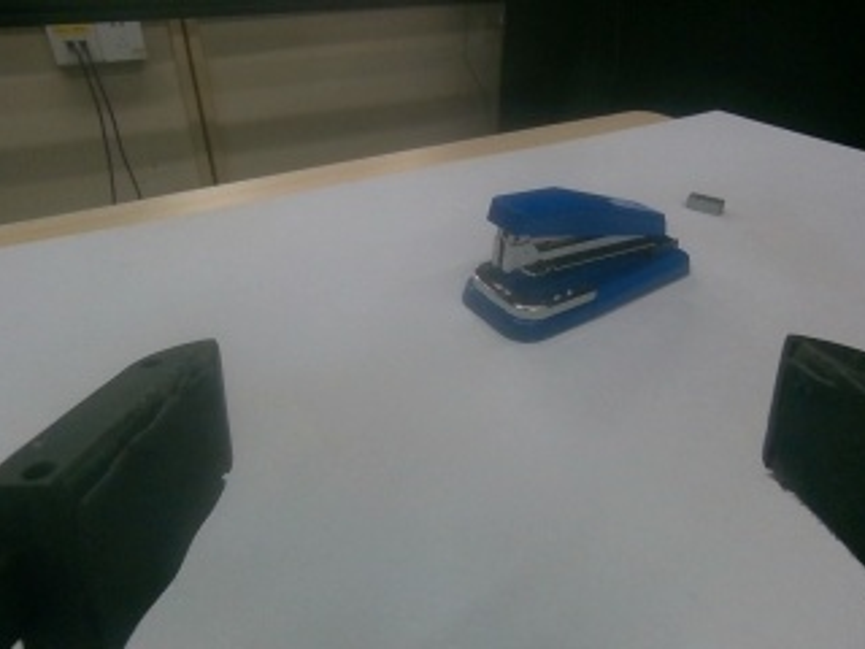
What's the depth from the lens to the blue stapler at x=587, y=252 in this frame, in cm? About 30.8 cm
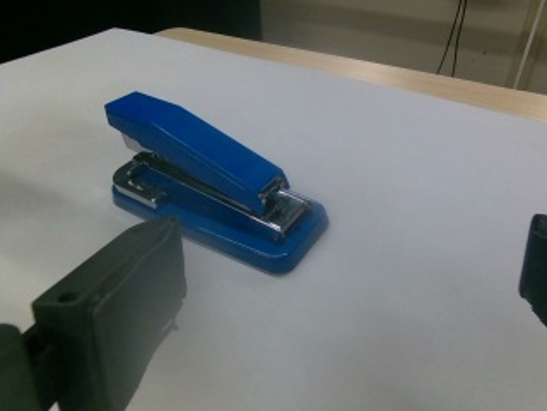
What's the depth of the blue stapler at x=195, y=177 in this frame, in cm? About 19.6 cm
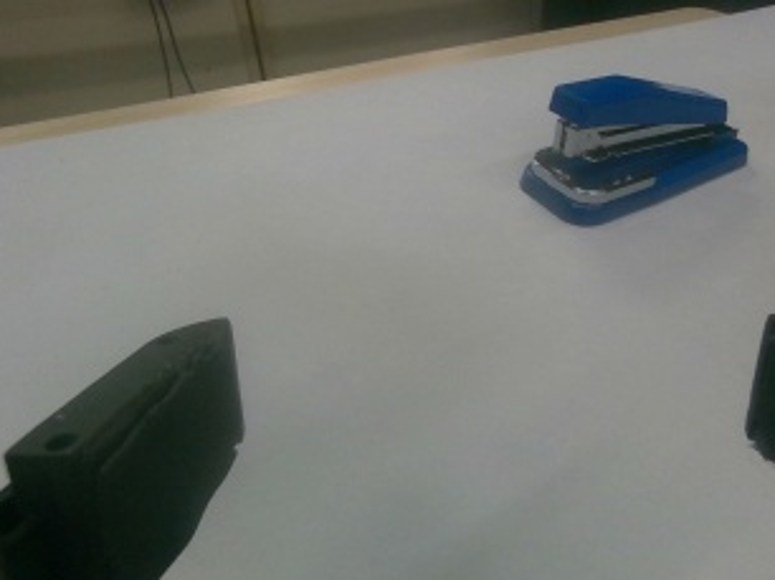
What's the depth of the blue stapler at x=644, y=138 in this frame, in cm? About 28.7 cm
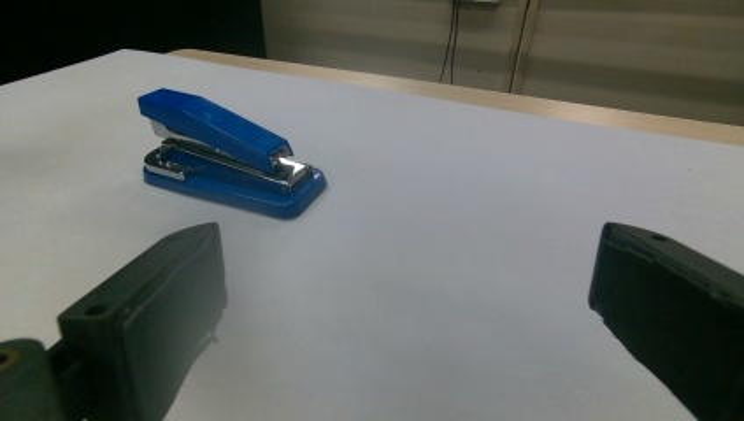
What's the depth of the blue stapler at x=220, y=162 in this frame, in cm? About 25.5 cm
